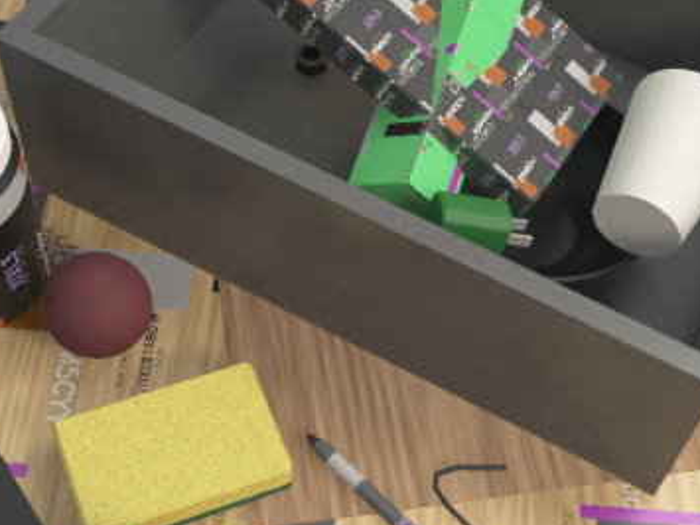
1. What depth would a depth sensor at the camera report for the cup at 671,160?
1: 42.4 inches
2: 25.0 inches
2
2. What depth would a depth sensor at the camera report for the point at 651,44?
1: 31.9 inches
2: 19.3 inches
1
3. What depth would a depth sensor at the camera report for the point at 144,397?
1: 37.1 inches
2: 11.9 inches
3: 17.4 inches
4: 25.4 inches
4
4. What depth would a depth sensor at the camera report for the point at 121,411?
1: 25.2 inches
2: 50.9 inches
1
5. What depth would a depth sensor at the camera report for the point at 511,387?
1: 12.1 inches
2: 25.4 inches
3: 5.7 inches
2
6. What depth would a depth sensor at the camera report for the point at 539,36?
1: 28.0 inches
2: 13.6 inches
1
